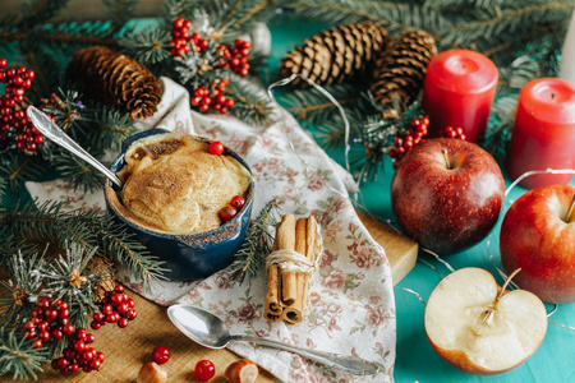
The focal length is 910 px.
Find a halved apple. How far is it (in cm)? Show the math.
Location: (483, 323)
Opposite edges: (427, 305), (542, 340)
Size in the image = √((542 − 427)² + (340 − 305)²) = 120 px
Real size ≈ 7.6 cm
Depth = focal length × real size / size in the image = 910 × 7.6 / 120 = 57.6 cm
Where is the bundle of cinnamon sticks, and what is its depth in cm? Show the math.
Location: (291, 268)
Opposite edges: (281, 319), (302, 218)
Size in the image = √((302 − 281)² + (319 − 218)²) = 103 px
Real size ≈ 6.6 cm
Depth = focal length × real size / size in the image = 910 × 6.6 / 103 = 58.3 cm
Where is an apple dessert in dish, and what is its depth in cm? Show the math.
Location: (178, 184)
Opposite edges: (118, 175), (248, 185)
Size in the image = √((248 − 118)² + (185 − 175)²) = 130 px
Real size ≈ 8.6 cm
Depth = focal length × real size / size in the image = 910 × 8.6 / 130 = 60.2 cm
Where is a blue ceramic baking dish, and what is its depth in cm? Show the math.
Location: (187, 245)
Opposite edges: (109, 180), (231, 261)
Size in the image = √((231 − 109)² + (261 − 180)²) = 146 px
Real size ≈ 9.5 cm
Depth = focal length × real size / size in the image = 910 × 9.5 / 146 = 59.2 cm
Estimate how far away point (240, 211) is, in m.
0.59
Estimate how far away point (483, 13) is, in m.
0.81
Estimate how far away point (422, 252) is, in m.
0.66
